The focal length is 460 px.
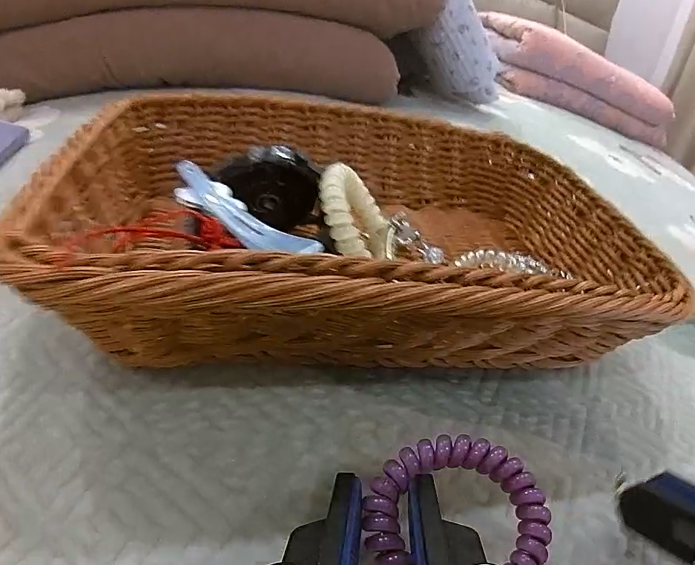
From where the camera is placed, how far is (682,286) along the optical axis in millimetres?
175

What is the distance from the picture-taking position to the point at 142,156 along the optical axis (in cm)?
24.2

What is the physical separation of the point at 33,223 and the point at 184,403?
8.3 cm

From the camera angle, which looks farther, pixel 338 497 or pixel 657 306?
pixel 657 306

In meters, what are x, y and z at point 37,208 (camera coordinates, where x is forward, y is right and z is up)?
(0.128, -0.104, 0.030)

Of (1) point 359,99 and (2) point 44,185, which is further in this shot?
(1) point 359,99

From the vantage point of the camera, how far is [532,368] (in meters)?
0.20

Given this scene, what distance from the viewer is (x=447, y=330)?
158 millimetres

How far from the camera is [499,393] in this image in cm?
18.5

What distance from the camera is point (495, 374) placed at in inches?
7.72

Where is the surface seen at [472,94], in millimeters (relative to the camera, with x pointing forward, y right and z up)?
(671, 189, 307)

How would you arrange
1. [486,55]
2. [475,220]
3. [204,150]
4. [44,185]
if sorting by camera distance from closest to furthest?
[44,185] < [204,150] < [475,220] < [486,55]

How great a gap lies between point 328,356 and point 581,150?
2.338ft

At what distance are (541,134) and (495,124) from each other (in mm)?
106

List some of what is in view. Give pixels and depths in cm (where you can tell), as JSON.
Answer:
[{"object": "clear beaded bracelet", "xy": [509, 263]}, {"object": "quilted floral bedspread", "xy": [64, 455], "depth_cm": 12.6}, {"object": "black hair accessory", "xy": [268, 188], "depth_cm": 19.2}, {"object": "cream spiral hair tie", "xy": [343, 210]}, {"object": "wicker basket", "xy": [324, 314]}, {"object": "pale blue hair clip", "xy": [242, 217], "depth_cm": 16.9}]

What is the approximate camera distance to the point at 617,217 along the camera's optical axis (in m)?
0.23

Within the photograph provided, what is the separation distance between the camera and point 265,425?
15.2 centimetres

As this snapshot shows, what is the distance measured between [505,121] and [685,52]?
5.950 ft
